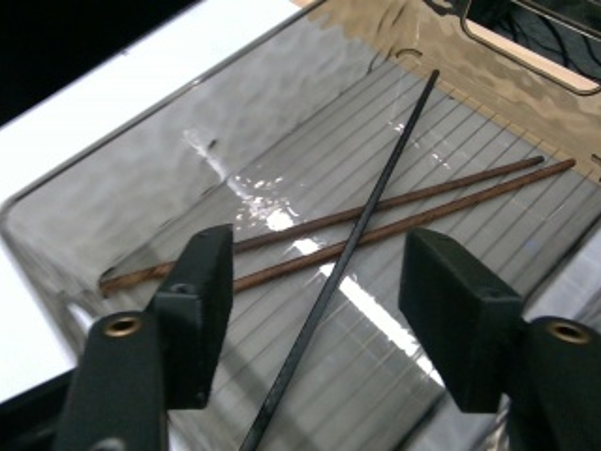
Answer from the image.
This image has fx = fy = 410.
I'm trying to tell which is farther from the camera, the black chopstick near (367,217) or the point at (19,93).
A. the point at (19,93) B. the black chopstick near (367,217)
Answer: A
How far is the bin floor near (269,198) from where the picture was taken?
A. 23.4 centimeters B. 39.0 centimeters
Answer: A
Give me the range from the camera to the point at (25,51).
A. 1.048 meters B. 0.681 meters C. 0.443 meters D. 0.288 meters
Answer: D
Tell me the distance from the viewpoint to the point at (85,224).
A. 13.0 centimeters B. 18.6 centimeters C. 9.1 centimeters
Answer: B
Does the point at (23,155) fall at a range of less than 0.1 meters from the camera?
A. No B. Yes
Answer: A
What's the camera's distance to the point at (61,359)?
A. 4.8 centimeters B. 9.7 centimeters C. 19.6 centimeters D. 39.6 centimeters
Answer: C
